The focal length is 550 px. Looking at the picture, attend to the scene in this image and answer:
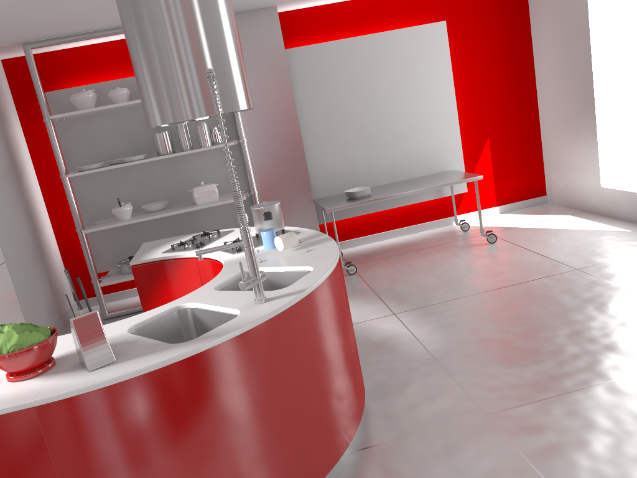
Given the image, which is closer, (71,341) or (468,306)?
(71,341)

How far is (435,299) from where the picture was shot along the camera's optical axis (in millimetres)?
4260

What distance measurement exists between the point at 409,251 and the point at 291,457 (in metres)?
3.76

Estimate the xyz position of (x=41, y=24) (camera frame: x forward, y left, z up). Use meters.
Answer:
(4.28, 2.15, 1.66)

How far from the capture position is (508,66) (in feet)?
20.3

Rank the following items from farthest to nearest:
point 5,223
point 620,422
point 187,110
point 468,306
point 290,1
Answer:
point 290,1, point 5,223, point 468,306, point 187,110, point 620,422

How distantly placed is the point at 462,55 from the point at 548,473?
4.89 m

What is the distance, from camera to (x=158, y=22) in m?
2.92

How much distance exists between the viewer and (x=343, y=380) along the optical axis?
8.16 ft

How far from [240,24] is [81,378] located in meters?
4.29

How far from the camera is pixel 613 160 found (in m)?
5.51

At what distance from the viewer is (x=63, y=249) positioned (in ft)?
18.9

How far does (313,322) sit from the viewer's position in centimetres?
228

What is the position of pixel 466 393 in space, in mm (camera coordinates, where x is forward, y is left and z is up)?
(2904, -781, -811)

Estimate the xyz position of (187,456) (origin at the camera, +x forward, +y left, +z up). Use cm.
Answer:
(188, 45, -74)

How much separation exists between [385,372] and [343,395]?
34.3 inches

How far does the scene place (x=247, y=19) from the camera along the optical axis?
5.28m

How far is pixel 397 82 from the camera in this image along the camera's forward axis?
18.7 ft

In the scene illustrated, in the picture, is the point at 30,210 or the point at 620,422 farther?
the point at 30,210

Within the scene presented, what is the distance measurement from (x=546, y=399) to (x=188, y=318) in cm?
177

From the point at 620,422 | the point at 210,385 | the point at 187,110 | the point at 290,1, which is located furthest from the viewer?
the point at 290,1

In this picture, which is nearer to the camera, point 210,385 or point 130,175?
point 210,385

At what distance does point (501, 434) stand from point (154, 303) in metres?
2.17
